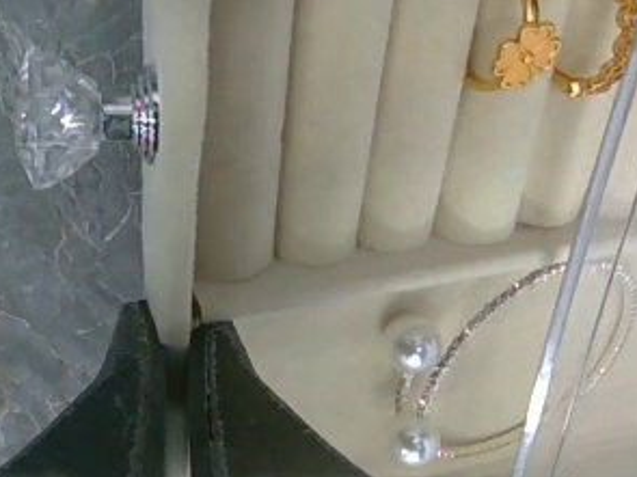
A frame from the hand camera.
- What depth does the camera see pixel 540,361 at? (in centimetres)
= 23.5
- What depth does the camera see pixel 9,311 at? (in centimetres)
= 22.3
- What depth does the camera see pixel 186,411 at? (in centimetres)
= 9.7
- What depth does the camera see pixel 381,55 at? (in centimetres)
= 17.5
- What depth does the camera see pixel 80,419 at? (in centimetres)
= 9.3
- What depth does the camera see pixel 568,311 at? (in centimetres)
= 22.8
